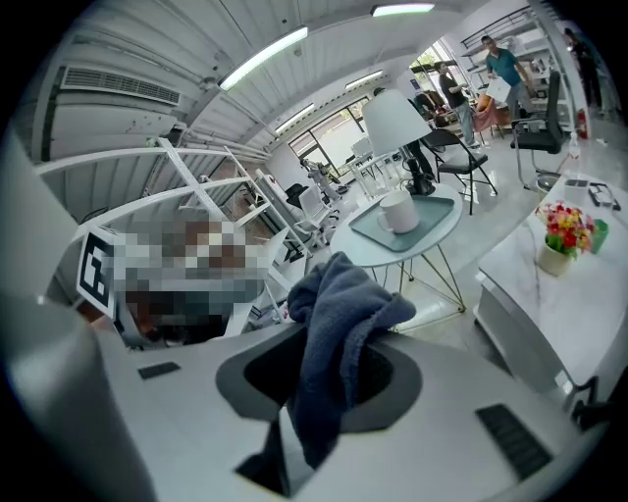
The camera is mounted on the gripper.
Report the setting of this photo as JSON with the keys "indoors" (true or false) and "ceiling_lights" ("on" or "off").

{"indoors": true, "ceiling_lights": "on"}

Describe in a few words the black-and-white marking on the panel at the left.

a blocky, square marker pattern

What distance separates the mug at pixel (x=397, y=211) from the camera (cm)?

Its depth is about 32.8 cm.

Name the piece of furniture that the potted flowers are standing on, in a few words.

the white table on the right

